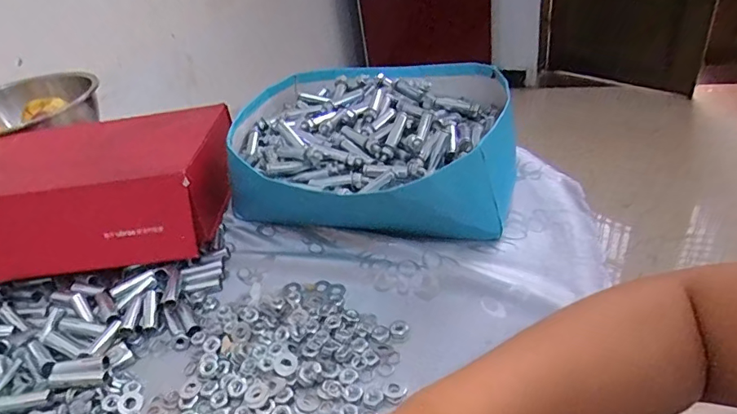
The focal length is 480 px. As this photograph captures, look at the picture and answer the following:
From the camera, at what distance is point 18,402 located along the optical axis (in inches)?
13.01

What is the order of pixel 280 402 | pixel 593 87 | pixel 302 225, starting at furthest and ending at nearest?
pixel 593 87 → pixel 302 225 → pixel 280 402

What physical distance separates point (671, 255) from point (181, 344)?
60.23 inches

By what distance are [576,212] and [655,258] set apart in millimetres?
1223

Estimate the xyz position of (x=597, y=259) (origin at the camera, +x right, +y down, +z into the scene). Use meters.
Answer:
(0.195, 0.045, 0.416)

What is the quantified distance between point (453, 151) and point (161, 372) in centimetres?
31.8

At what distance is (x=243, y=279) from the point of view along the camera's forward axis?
0.447 m

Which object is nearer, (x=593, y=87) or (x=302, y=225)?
(x=302, y=225)

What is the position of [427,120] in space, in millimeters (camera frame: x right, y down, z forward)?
(58, -86, 479)

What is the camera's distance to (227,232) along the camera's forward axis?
1.675 feet

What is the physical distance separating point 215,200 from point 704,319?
1.439 ft

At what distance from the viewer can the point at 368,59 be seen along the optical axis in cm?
235.6

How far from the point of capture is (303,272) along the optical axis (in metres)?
0.441

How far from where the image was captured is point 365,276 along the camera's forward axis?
16.61 inches

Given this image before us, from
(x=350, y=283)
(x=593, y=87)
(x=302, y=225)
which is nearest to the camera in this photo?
(x=350, y=283)

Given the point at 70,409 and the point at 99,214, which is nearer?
the point at 70,409

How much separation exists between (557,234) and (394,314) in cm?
17.2

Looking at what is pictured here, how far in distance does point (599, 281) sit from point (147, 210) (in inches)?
15.59

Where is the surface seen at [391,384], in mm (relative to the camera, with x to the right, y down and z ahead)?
(16, 123, 335)

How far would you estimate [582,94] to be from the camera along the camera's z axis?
2.561m

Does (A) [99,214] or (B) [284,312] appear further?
(A) [99,214]

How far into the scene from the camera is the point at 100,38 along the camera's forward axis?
1030 mm

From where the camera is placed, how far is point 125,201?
1.437 feet
